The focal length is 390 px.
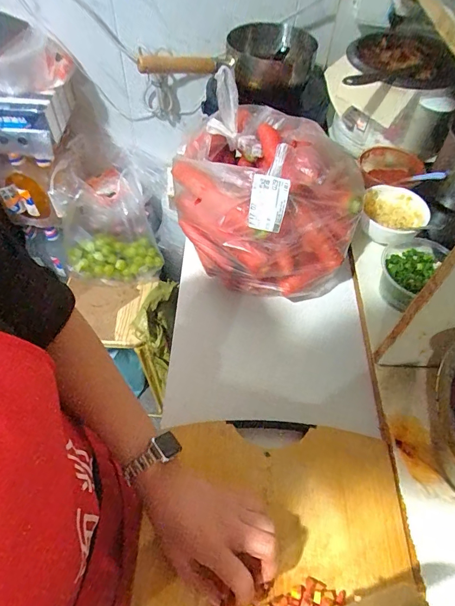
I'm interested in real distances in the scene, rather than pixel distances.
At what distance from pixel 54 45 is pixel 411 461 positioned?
1.06 meters

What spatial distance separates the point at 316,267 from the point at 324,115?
1.227 ft

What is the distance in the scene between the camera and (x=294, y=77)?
2.494 feet

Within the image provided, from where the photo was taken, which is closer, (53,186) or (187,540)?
(187,540)

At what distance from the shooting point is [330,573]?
1.277 ft

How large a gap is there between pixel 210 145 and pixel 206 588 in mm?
608

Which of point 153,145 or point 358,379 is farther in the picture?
point 153,145

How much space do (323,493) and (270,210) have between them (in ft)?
1.14

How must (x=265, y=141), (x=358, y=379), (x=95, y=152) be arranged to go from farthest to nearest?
(x=95, y=152) → (x=265, y=141) → (x=358, y=379)

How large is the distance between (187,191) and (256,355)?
0.901 ft

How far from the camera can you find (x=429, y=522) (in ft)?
1.37

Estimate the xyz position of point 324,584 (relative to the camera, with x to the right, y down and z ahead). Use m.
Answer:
(0.095, 0.275, 0.380)

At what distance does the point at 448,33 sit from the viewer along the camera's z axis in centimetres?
44.8

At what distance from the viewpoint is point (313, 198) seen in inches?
21.25

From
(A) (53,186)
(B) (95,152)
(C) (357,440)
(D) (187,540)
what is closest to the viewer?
(D) (187,540)

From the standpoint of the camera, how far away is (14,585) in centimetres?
21.7

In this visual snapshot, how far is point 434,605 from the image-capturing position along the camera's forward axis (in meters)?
0.38

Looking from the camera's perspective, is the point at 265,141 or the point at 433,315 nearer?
the point at 433,315

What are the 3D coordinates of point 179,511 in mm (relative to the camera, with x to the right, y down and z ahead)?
(-46, 198, 370)

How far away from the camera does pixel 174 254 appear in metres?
1.24

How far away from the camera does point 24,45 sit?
2.832ft

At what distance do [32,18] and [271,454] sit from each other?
39.06 inches

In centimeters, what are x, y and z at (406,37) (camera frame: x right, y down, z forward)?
(27.3, -40.6, 59.4)
